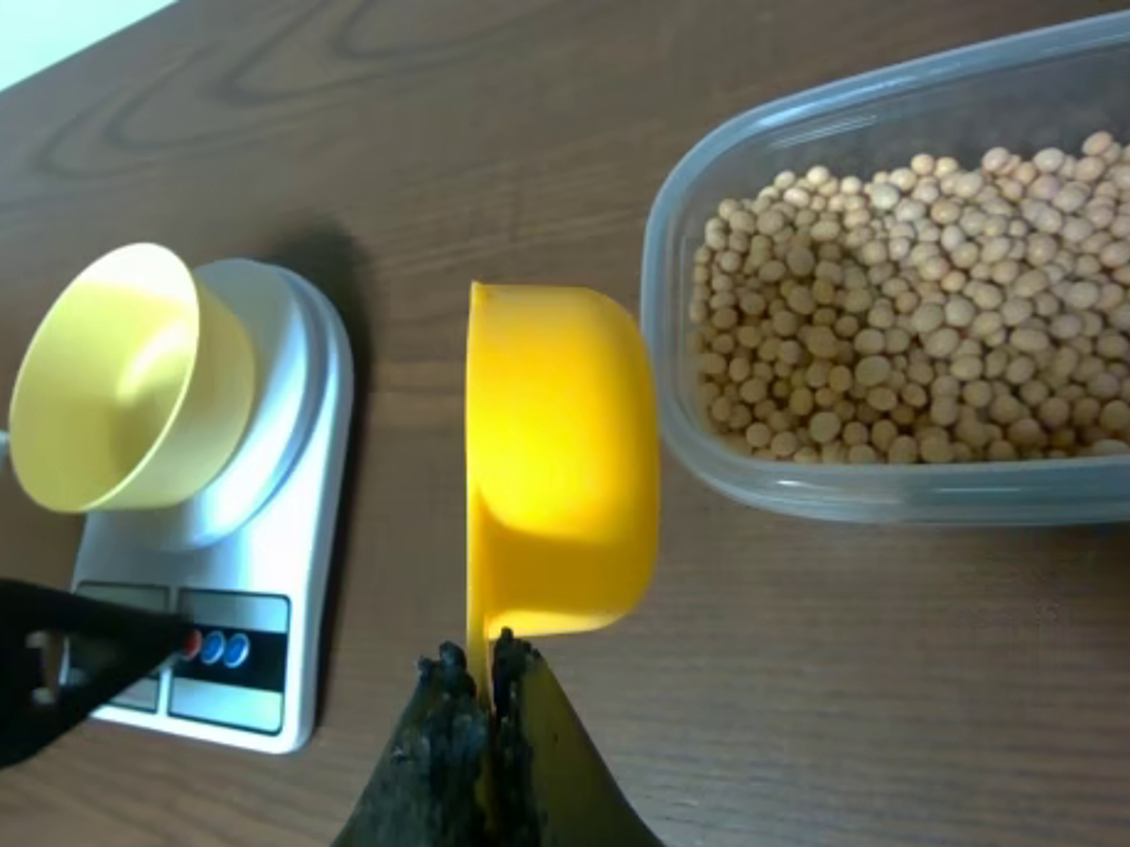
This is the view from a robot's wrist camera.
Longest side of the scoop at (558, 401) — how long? 4.7 centimeters.
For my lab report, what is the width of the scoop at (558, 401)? 2.6 centimeters.
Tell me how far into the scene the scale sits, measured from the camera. 34.8 centimeters.
